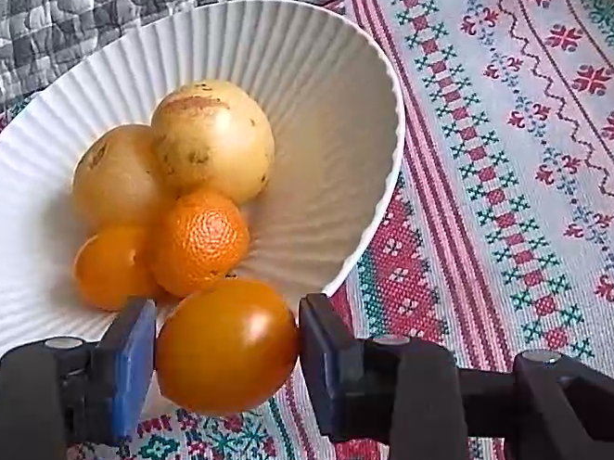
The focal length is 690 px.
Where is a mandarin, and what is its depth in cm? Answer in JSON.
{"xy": [198, 241], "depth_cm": 23.1}
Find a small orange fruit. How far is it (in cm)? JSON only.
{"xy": [110, 264], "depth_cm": 25.5}
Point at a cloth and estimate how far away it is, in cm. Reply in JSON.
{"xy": [555, 172], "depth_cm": 22.9}
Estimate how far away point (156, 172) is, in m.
0.268
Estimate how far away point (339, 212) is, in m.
0.224
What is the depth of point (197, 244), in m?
0.231
